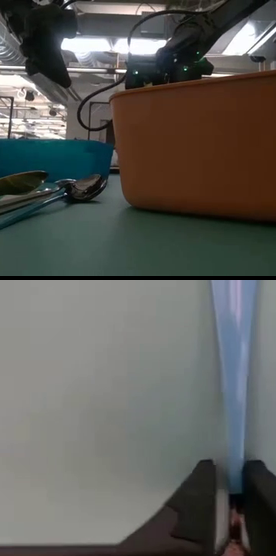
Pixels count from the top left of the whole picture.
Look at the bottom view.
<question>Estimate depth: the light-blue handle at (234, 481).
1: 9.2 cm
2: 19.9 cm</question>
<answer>1: 9.2 cm</answer>
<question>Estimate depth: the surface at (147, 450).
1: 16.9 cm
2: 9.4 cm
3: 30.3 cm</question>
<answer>2: 9.4 cm</answer>
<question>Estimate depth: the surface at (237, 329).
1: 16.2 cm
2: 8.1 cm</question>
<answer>2: 8.1 cm</answer>
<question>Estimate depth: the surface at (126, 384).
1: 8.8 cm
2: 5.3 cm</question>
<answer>1: 8.8 cm</answer>
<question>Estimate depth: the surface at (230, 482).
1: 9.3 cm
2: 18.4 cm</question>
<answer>1: 9.3 cm</answer>
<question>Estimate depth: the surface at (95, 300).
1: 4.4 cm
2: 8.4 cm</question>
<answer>2: 8.4 cm</answer>
